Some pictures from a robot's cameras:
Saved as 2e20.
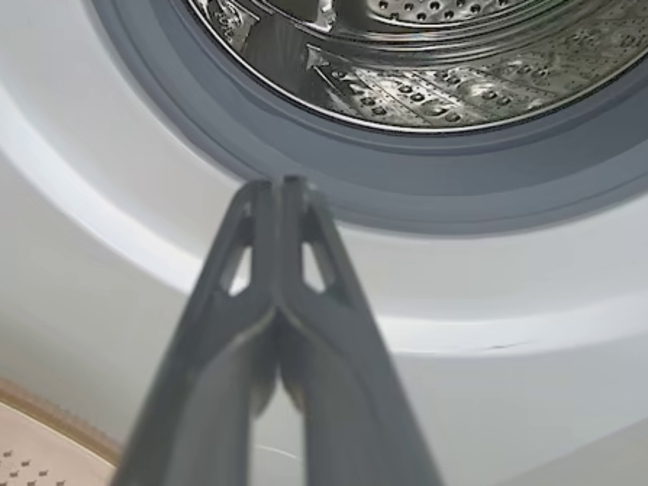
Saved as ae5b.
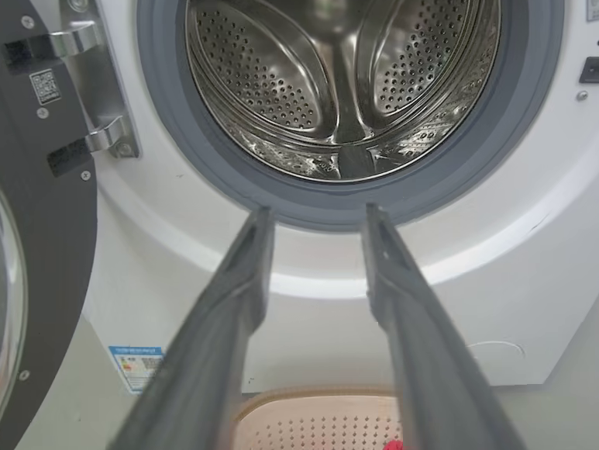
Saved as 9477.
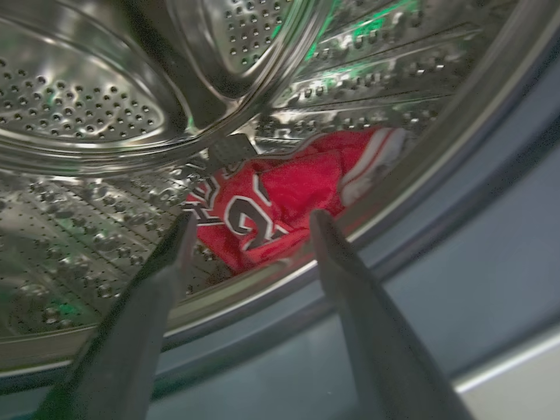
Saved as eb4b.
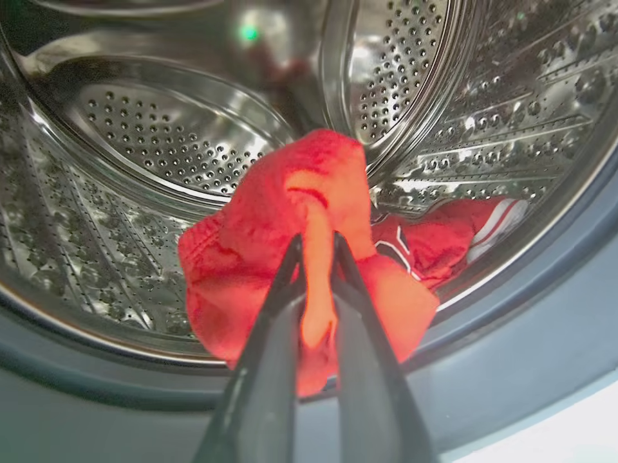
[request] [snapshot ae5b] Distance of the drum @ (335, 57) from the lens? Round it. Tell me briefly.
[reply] I'd say 66 cm.
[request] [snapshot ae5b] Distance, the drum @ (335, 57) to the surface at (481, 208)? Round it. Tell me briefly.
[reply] Around 41 cm.
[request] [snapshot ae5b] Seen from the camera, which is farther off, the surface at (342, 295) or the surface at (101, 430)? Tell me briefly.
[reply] The farther one is the surface at (101, 430).
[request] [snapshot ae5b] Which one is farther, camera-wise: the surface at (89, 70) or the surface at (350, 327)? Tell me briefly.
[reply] It's the surface at (350, 327).
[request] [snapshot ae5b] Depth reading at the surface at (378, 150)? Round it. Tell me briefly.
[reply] 72 cm.
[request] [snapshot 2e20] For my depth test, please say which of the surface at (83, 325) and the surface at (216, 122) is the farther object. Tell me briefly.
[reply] The surface at (83, 325), by depth.
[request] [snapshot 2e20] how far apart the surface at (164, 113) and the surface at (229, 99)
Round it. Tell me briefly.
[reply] That's roughly 4 cm.
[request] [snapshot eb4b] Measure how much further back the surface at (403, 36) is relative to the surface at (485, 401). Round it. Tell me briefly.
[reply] Around 18 cm deeper.
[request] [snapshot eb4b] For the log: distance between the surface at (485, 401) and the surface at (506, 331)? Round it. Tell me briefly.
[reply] About 5 cm apart.
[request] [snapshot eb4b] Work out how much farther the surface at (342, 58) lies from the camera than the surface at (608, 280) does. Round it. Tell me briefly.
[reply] The surface at (342, 58) sits 21 cm further back.
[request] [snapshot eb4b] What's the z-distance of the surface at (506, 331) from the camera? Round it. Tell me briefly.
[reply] The depth is 22 cm.
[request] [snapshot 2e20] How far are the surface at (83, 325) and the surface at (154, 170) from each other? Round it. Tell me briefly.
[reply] Around 13 cm, point to point.
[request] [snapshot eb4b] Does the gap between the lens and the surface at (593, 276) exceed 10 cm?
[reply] yep
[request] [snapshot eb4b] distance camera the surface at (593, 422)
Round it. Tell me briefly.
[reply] It's roughly 22 cm from the lens.
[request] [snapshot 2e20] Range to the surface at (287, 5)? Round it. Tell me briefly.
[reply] Its depth is about 72 cm.
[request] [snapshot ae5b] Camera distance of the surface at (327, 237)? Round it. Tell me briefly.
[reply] About 42 cm.
